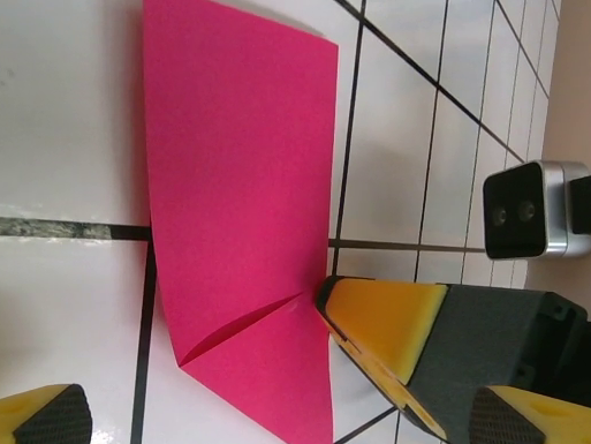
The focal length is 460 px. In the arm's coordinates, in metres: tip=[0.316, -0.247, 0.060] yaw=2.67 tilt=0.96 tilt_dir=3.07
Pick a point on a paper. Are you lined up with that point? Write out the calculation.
Paper: pixel (241, 87)
Going straight down, the gripper lands at: (129, 349)
Gap right in the picture ≈ 0.040 m
Gap up in the picture ≈ 0.074 m
Picture right, in the arm's axes = (cos(yaw), sin(yaw)) = (cos(2.67), sin(2.67)) = (-0.891, 0.454)
Picture up, in the arm's axes = (-sin(yaw), cos(yaw)) = (-0.454, -0.891)
Move = gap right * picture right + gap up * picture up = 0.040 * (-0.891, 0.454) + 0.074 * (-0.454, -0.891) = (-0.069, -0.048) m
Goal = tip + move = (0.316, -0.247) + (-0.069, -0.048) = (0.247, -0.295) m
Length of the move = sqrt((-0.069)^2 + (-0.048)^2) = 0.084 m
Lined up (within 0.02 m)? 0.084 >= 0.02, so no
